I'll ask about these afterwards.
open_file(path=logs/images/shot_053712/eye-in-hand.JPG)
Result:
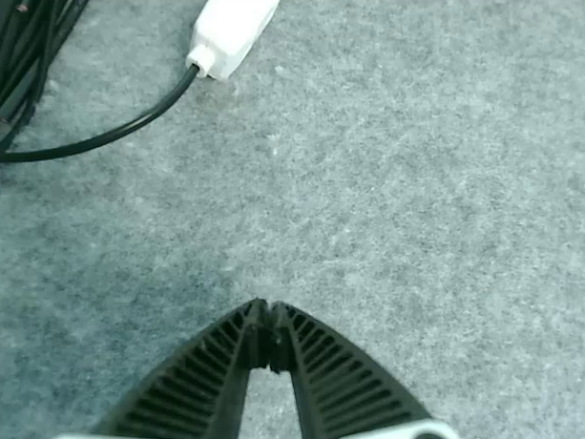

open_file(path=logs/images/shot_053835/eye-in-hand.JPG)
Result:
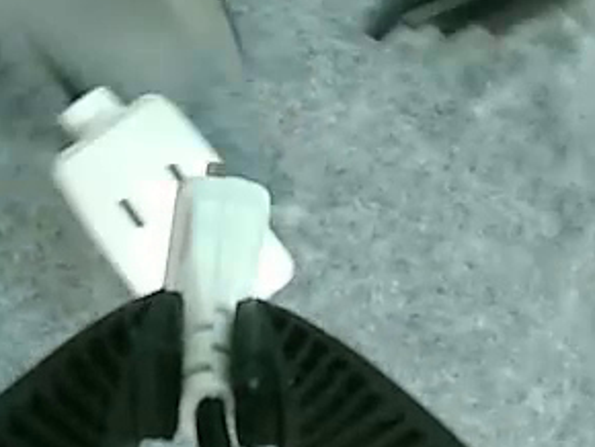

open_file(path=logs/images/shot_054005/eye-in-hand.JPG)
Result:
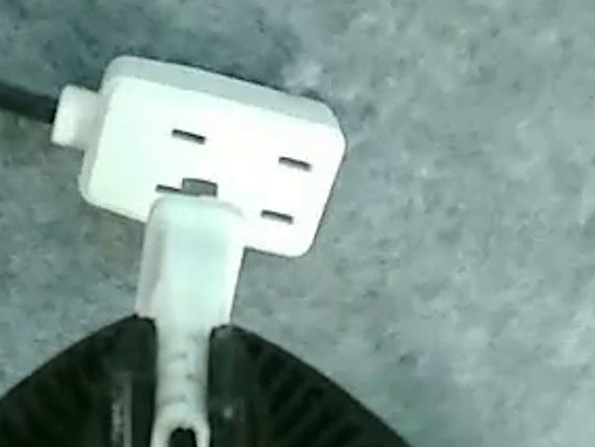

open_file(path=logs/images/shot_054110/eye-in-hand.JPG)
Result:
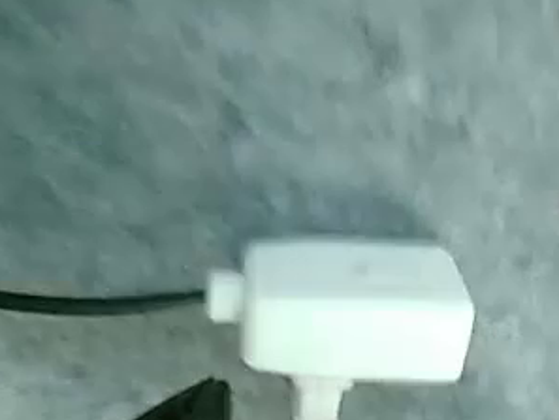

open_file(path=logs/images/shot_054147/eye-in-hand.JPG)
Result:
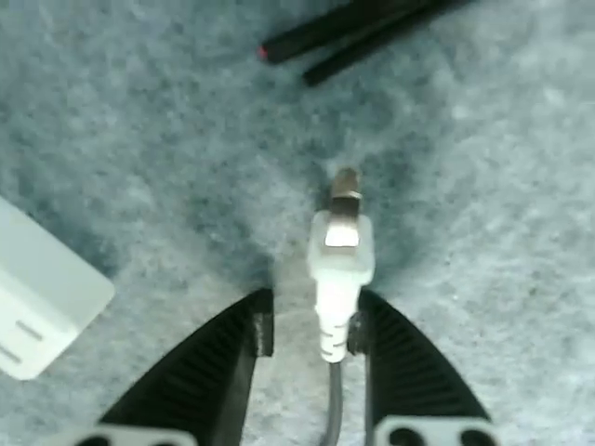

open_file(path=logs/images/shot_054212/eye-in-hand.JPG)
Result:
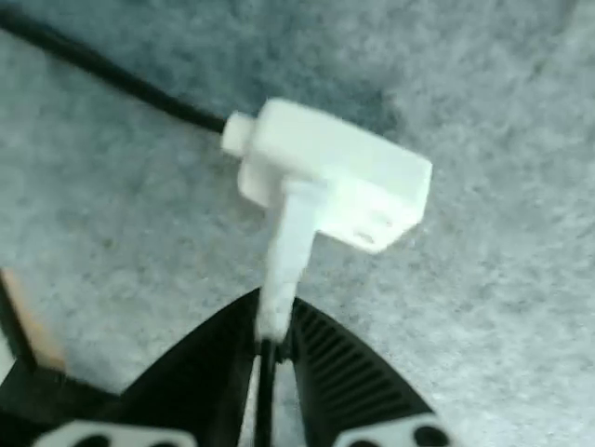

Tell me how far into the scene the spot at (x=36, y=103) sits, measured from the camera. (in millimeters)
Around 119mm
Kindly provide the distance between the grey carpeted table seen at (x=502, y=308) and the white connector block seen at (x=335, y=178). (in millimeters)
Around 116mm
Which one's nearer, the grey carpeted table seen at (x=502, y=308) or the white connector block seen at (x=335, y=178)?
The white connector block
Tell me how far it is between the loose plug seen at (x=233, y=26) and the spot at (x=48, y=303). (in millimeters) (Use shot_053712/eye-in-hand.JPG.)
Around 122mm
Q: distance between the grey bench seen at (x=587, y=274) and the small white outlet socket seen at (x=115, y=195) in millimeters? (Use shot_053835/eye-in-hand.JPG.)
Around 110mm
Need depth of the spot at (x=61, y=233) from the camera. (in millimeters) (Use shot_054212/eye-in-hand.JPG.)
Around 146mm
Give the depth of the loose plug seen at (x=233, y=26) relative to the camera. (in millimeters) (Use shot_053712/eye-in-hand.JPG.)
Around 169mm
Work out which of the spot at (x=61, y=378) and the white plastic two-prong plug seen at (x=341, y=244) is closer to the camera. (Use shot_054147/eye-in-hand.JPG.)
The white plastic two-prong plug seen at (x=341, y=244)
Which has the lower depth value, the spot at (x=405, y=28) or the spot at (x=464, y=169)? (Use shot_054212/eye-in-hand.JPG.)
The spot at (x=405, y=28)
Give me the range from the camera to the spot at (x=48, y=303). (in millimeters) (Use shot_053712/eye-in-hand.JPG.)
Around 150mm
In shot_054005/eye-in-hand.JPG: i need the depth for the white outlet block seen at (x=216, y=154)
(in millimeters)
Around 182mm
